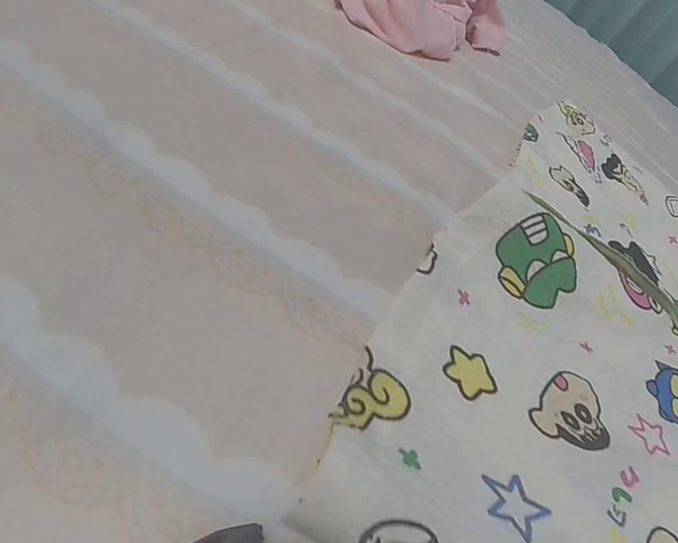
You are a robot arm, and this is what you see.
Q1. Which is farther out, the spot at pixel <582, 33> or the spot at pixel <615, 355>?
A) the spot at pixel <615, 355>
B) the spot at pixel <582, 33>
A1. B)

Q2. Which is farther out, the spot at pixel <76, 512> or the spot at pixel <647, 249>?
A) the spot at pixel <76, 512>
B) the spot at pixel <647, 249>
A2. B)

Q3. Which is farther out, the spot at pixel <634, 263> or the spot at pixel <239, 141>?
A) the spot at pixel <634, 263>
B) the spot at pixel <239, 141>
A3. A)

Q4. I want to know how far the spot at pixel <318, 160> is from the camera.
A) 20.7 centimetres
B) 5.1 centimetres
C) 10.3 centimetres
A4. A)

